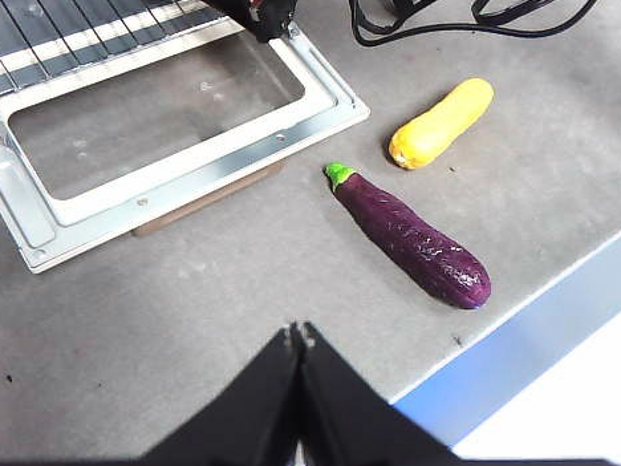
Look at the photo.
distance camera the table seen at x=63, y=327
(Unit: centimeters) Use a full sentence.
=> The table seen at x=63, y=327 appears at a camera distance of 41.7 cm.
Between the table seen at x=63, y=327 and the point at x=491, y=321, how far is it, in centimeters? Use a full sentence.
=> The segment joining the point at x=491, y=321 and the table seen at x=63, y=327 has a length of 32.2 cm.
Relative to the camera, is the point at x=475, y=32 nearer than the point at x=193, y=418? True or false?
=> False.
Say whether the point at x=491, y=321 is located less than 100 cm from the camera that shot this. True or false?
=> True.
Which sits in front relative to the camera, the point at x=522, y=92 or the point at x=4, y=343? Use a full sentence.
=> Of the point at x=522, y=92 and the point at x=4, y=343, the camera is closer to the point at x=4, y=343.
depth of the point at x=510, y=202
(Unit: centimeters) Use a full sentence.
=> Measured from the camera, the point at x=510, y=202 is 54.3 cm away.
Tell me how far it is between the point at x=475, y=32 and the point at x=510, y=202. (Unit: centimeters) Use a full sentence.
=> Measured in 3D, the distance from the point at x=475, y=32 to the point at x=510, y=202 is 20.7 cm.
